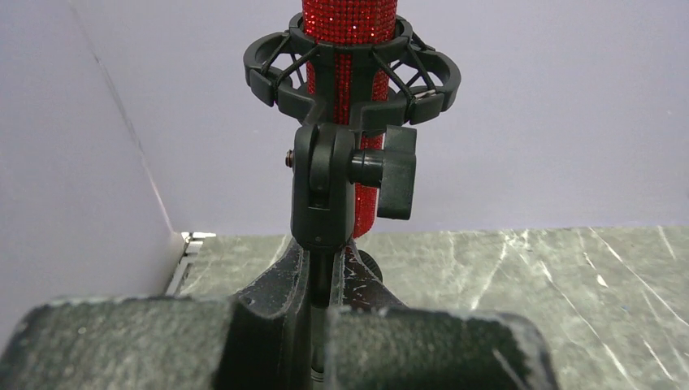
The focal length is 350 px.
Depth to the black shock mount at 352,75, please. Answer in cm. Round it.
14 cm
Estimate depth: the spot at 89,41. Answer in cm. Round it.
35 cm
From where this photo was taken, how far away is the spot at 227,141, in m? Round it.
0.42 m
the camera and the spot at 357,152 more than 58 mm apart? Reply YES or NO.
YES
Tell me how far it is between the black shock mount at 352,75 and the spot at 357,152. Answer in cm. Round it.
5 cm
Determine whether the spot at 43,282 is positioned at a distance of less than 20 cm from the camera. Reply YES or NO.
NO
